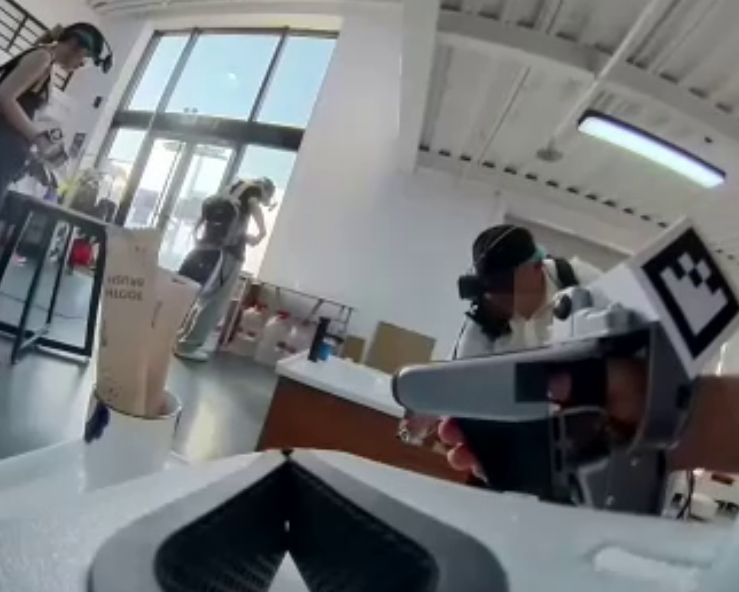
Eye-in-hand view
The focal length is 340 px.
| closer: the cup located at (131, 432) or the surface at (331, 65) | the cup located at (131, 432) |
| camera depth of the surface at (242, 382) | 7.7 feet |
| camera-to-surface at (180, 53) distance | 14.2 feet |
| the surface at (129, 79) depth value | 13.8 feet |
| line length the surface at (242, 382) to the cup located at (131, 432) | 7.6 feet |
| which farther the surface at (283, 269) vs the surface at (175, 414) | the surface at (283, 269) |
